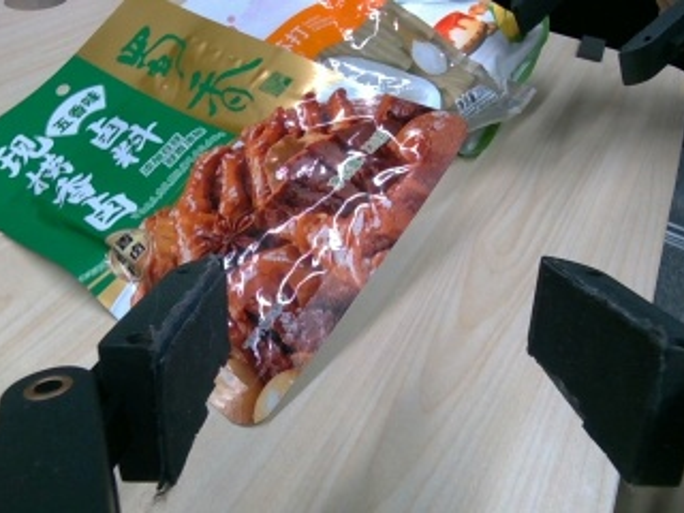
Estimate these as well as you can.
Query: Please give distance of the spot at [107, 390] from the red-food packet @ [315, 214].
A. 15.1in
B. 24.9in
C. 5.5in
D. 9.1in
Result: C. 5.5in
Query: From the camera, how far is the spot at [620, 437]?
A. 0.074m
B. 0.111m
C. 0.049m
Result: A. 0.074m
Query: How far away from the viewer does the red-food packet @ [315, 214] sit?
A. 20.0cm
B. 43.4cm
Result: A. 20.0cm
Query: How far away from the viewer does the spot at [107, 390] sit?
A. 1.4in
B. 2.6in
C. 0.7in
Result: B. 2.6in
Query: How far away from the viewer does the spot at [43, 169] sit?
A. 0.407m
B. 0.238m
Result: B. 0.238m
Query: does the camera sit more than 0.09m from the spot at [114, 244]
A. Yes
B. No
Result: A. Yes
